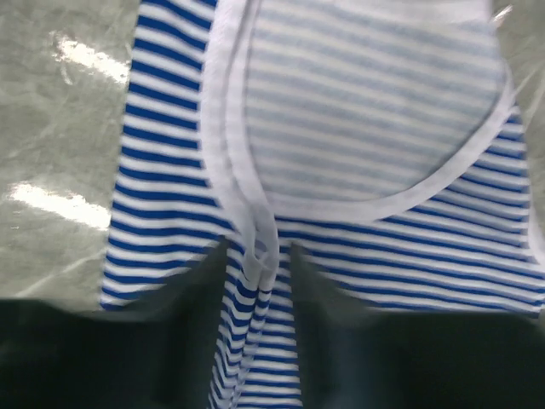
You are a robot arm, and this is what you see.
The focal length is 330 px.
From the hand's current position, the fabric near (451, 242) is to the right.
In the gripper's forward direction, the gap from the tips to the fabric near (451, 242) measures 0.04 metres.
